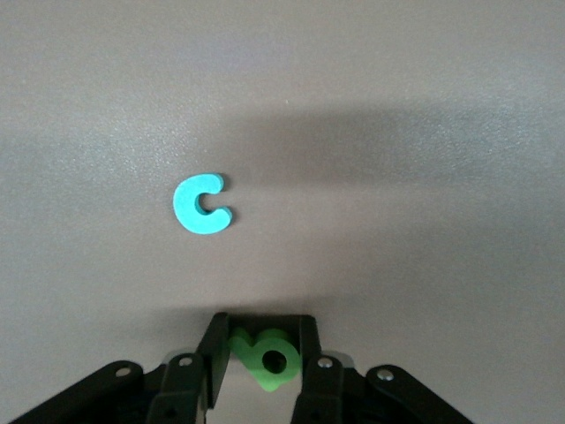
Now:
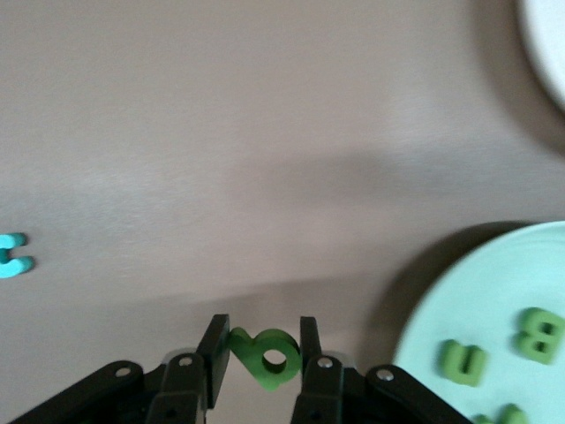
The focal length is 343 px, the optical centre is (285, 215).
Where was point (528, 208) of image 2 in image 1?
out of view
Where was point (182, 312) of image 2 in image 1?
[418, 290]
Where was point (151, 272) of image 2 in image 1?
[386, 237]
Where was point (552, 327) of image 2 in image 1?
out of view
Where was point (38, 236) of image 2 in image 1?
[241, 180]
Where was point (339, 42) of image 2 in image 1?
out of view
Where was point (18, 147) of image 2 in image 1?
[225, 51]
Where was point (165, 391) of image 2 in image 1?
on the gripper
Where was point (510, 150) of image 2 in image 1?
out of view
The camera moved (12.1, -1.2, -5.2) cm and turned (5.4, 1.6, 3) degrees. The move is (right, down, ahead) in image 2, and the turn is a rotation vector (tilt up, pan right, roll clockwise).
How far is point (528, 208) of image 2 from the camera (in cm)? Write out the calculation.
Same point in image 1: out of view, so can't triangulate
Depth by eye ≈ 21.1 cm
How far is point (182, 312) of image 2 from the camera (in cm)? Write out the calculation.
Same point in image 1: (418, 290)
Lens distortion: small
With the camera's turn undone = (418, 290) rotated by (-5.4, -1.6, -3) degrees = (415, 317)
Parallax in x = 415 - 182 = 233 px
Pixels from centre = 415 - 285 = 130 px
Depth = (focal length · move right - pixels from centre · move ahead) / parallax = (343 · 12.1 - 130 · (-5.2)) / 233 = (4150.3 - (-676)) / 233 = 4826.3 / 233 = 20.7 cm
